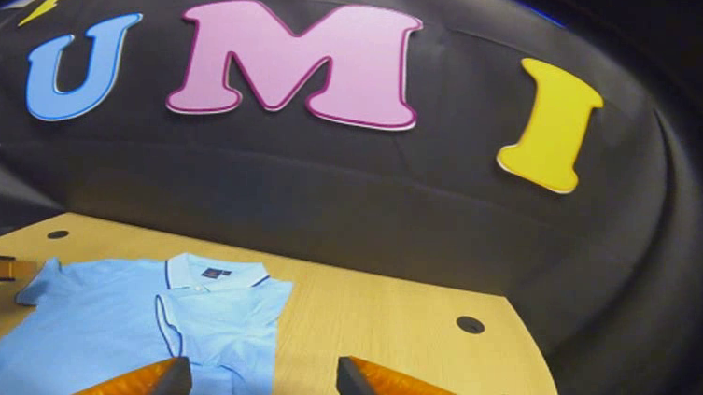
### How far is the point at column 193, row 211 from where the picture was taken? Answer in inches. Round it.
19 inches

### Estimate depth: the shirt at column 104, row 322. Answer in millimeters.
209 millimeters

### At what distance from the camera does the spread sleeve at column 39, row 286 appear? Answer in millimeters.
199 millimeters

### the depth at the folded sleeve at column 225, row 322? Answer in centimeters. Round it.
30 centimeters

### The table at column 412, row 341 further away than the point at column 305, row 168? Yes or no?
No

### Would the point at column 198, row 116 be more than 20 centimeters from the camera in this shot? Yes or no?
Yes

